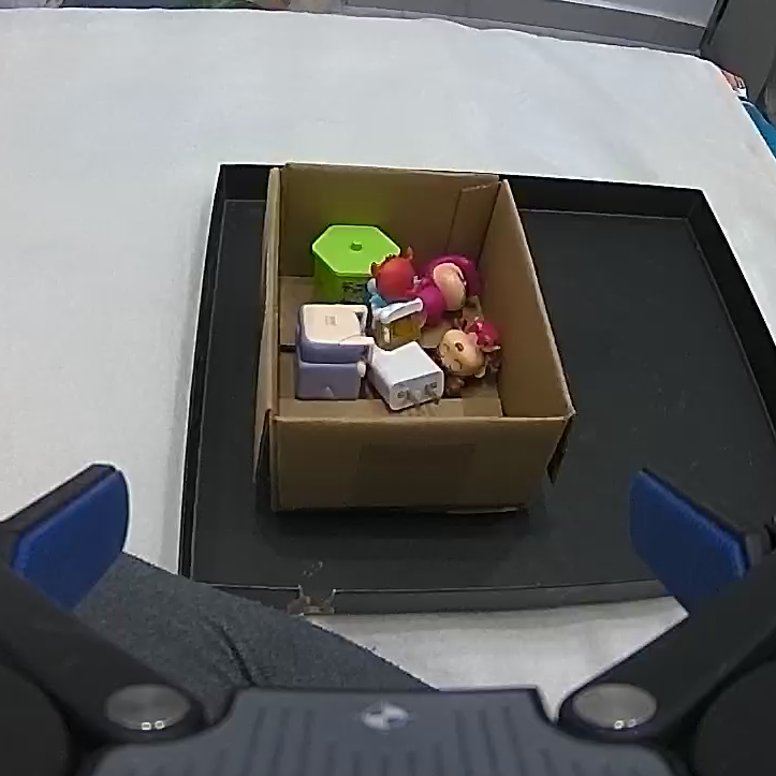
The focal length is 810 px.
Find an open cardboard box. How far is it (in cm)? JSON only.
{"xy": [415, 445], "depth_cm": 38.5}
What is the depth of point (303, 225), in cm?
52.1
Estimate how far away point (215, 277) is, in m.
0.556
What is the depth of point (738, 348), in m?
0.574
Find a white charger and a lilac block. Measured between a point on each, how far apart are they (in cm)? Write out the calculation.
White charger: at (407, 378), depth: about 47.1 cm
Lilac block: at (328, 347), depth: about 46.1 cm
Difference in the image plane: about 4.9 cm
Depth difference = 47.1 - 46.1 = 1.0 cm
Distance = sqrt(difference in the image plane^2 + depth difference^2) = sqrt(4.9^2 + 1.0^2) = 5.0 cm
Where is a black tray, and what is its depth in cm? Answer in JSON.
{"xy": [647, 381], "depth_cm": 54.3}
